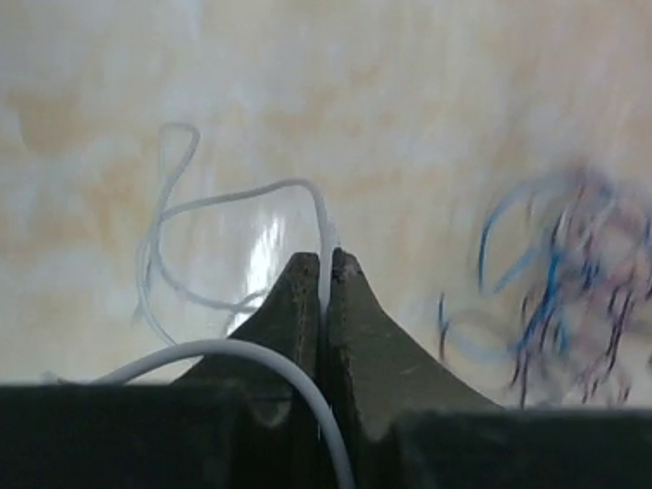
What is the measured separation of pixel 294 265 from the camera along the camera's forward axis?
138 mm

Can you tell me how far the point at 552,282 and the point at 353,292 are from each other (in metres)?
0.319

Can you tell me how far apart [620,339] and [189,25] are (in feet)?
1.083

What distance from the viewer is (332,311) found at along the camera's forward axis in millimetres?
109

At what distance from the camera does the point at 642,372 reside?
454mm

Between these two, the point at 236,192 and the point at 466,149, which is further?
the point at 466,149

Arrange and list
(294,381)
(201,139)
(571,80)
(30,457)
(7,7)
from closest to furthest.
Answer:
(30,457), (294,381), (7,7), (201,139), (571,80)

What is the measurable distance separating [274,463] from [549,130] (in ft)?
1.244

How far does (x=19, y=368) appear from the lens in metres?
0.283

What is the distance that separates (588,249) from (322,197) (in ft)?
0.611

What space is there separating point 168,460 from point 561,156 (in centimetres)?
40.1

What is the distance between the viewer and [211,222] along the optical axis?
0.310 m

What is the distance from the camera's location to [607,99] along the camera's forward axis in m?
0.412

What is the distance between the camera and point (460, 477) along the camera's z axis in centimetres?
3.2

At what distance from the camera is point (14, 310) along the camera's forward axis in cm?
27.9

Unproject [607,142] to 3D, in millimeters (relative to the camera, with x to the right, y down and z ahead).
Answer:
(175, -64, 416)

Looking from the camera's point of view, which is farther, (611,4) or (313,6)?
(611,4)

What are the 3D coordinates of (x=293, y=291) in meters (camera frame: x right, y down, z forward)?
(-0.006, 0.008, 0.118)

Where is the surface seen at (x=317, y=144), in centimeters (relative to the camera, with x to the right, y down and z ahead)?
(-0.4, -4.9, 32.9)

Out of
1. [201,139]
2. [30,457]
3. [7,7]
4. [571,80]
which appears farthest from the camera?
[571,80]

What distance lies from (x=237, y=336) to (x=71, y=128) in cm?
21.1

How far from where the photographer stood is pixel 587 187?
0.412m

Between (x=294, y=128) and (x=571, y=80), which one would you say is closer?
(x=294, y=128)
